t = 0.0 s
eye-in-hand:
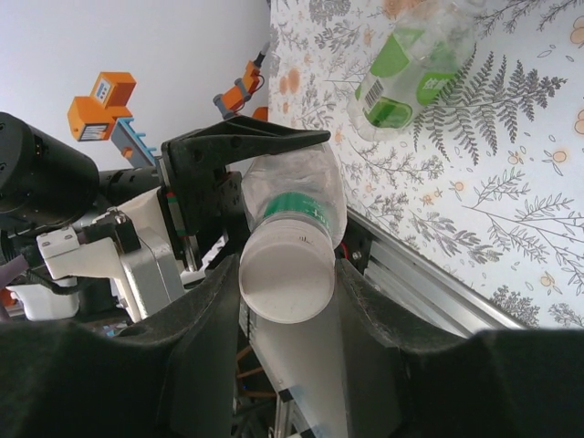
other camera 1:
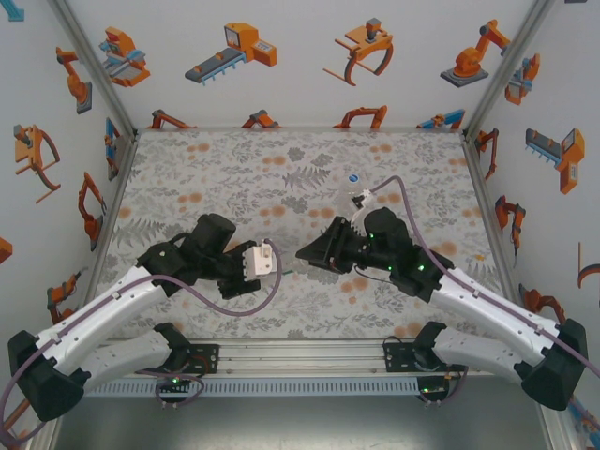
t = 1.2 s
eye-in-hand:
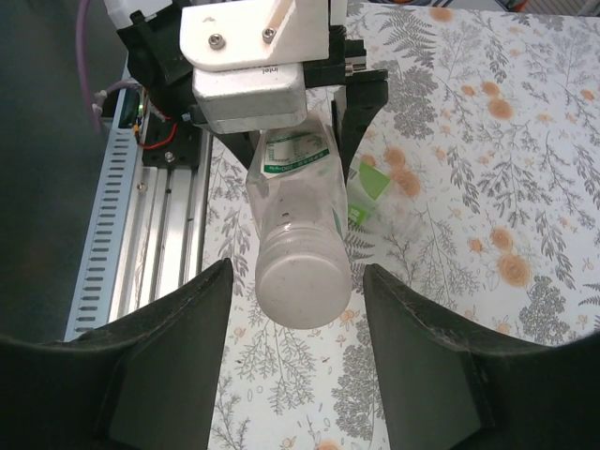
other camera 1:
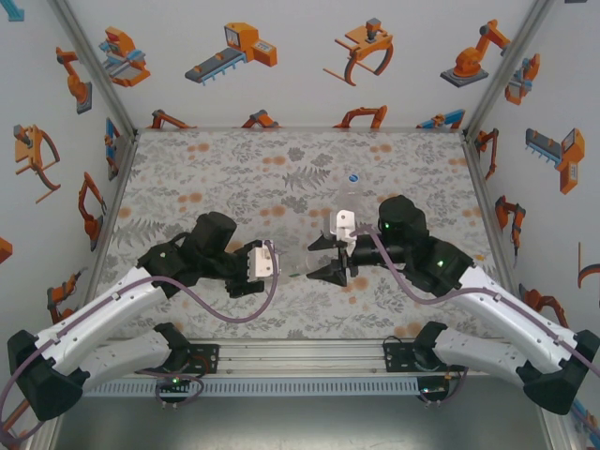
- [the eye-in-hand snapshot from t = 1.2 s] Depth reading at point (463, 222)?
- About 47.5 cm.
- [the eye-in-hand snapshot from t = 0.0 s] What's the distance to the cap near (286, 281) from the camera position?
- About 13.8 cm.
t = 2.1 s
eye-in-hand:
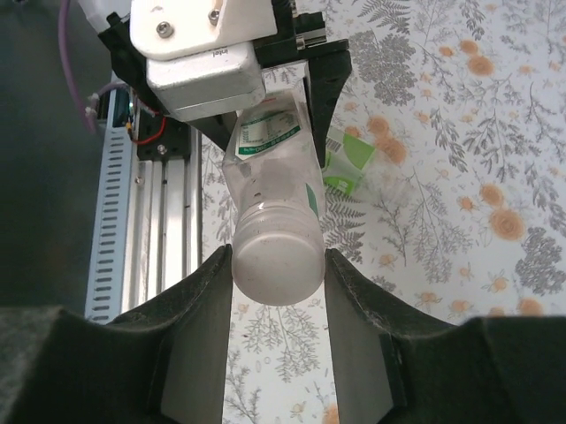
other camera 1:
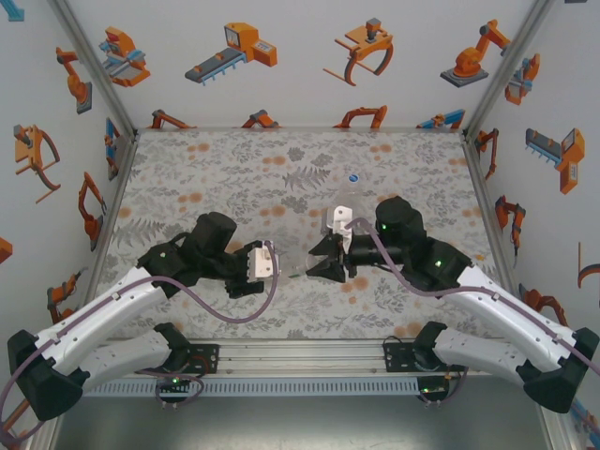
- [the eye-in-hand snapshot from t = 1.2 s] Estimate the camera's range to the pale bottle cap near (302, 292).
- About 14.8 cm.
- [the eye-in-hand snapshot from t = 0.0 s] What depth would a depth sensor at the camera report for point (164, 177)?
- About 22.0 cm.
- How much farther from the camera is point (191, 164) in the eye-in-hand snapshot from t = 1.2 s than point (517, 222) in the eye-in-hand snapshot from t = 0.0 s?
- 17.7 cm.
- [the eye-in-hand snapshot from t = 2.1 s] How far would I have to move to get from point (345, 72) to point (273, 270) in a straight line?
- About 11.3 cm.
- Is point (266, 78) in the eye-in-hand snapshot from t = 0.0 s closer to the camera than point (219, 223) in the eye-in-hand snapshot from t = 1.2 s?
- No.
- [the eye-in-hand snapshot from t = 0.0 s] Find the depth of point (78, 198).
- About 23.8 cm.
